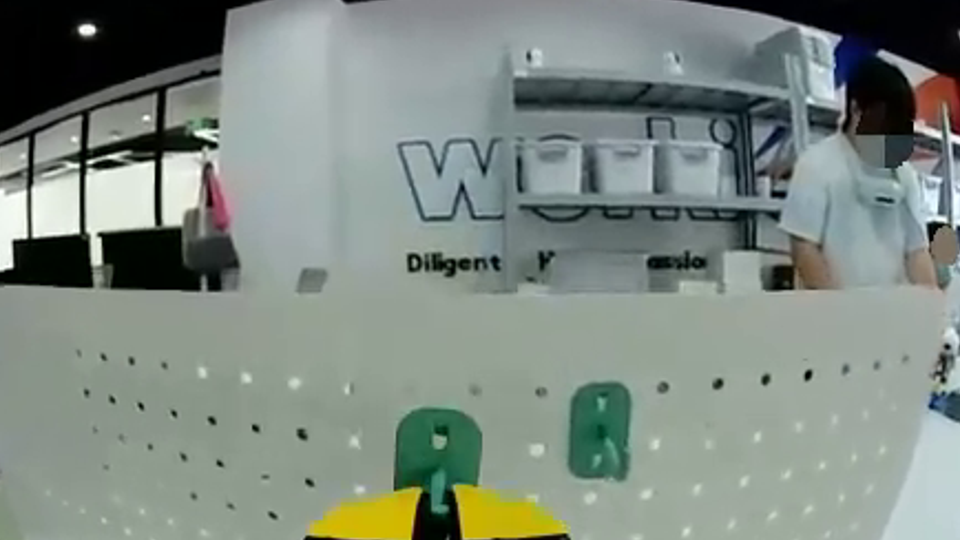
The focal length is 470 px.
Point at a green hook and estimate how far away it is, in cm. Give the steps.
Position in the image: (436, 448)
Edge pixels: (394, 460), (481, 460)
Size in pixels = 481 - 394 = 87 px
Actual size ≈ 2.5 cm
Distance from the camera = focal length * actual size / size in pixels = 470 * 2.5 / 87 = 13.5 cm
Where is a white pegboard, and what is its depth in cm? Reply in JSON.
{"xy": [273, 457], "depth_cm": 20.1}
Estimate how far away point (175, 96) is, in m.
3.238
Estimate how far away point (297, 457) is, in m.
0.199
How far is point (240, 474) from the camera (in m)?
0.206
